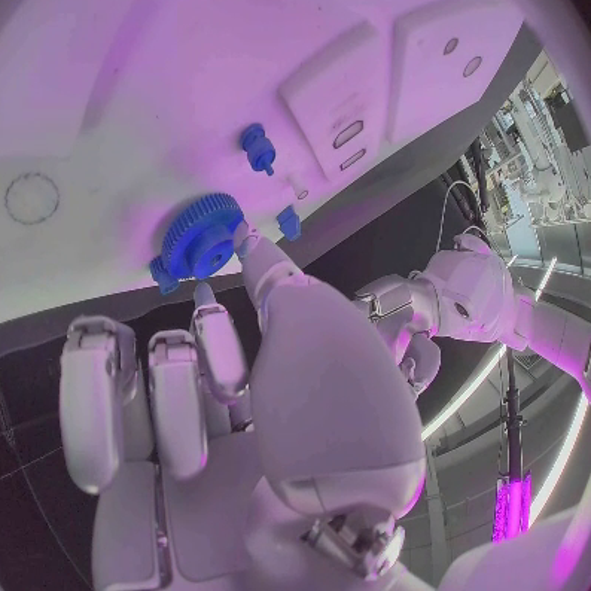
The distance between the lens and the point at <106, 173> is 5 cm.
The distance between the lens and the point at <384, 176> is 27 cm.
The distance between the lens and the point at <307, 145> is 13 cm.
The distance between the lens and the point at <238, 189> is 13 cm.
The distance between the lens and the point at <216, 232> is 12 cm.
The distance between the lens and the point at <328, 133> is 12 cm.
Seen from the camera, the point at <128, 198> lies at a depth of 7 cm.
